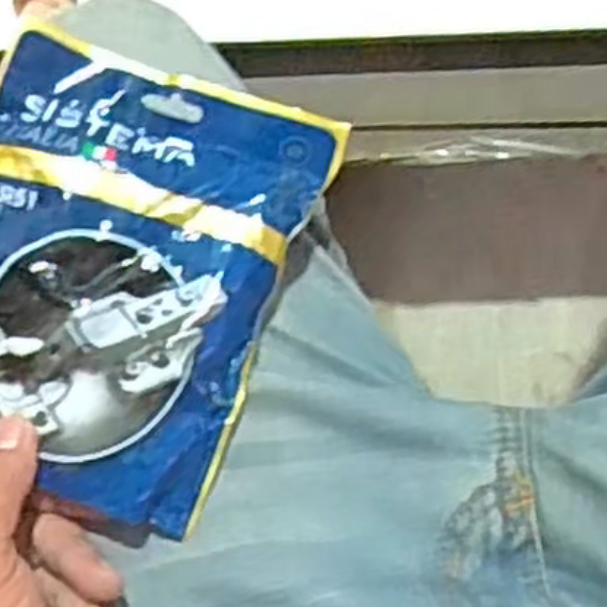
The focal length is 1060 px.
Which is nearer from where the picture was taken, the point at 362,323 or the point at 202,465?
the point at 202,465

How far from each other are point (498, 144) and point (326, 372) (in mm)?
193

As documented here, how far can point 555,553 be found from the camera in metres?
0.394

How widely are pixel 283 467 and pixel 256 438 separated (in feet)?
0.049

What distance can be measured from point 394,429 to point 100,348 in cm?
11.5

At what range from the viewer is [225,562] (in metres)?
0.387

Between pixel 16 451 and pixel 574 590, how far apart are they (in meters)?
0.207

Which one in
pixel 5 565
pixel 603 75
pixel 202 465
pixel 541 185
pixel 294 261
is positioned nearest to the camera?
pixel 5 565

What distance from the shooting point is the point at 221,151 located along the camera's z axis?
41.7 cm

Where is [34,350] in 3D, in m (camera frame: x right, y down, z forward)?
(-0.097, 0.017, 0.389)

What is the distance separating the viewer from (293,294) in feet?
1.432

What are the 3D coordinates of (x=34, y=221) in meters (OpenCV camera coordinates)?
(-0.101, -0.031, 0.401)

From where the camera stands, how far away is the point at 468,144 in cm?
55.2

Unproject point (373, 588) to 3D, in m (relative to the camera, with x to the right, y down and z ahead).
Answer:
(0.025, 0.102, 0.383)

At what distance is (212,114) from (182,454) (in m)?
0.133

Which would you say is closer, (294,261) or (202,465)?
(202,465)

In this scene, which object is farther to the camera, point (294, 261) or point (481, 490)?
point (294, 261)

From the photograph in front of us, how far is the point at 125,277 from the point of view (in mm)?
399

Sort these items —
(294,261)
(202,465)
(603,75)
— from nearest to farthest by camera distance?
(202,465), (294,261), (603,75)

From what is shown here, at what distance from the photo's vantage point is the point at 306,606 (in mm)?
378

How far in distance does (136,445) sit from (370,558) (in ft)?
0.321

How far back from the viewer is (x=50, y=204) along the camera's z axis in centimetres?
40.1

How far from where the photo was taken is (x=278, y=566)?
1.269 ft
